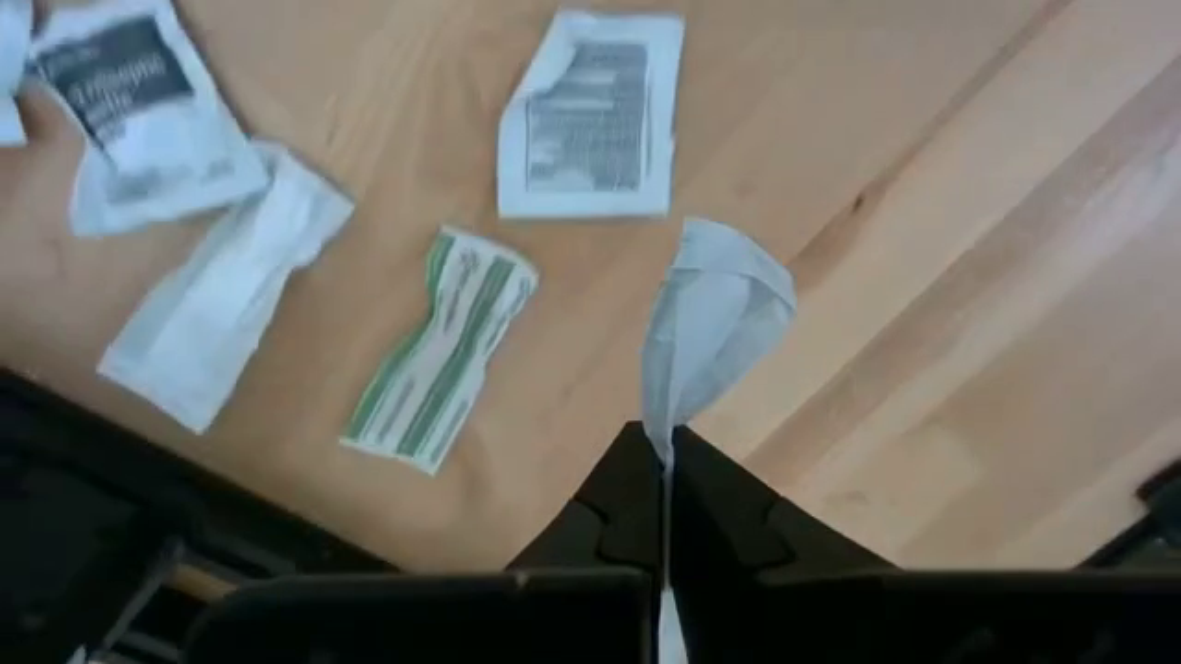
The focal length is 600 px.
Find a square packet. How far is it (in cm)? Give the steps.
Position in the image: (595, 113)
Endpoints: (505, 114), (673, 118)
Apparent span = sqrt((673 - 505)^2 + (118 - 114)^2) = 168 px
Actual span ≈ 4.8 cm
Distance from the camera = focal length * actual span / apparent span = 600 * 4.8 / 168 = 17.1 cm
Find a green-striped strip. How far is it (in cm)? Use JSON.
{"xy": [440, 347], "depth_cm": 19.2}
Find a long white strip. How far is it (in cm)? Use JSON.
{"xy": [227, 286], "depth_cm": 16.9}
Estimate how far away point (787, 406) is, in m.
0.220
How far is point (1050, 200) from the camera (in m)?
0.200
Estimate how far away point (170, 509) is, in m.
0.183
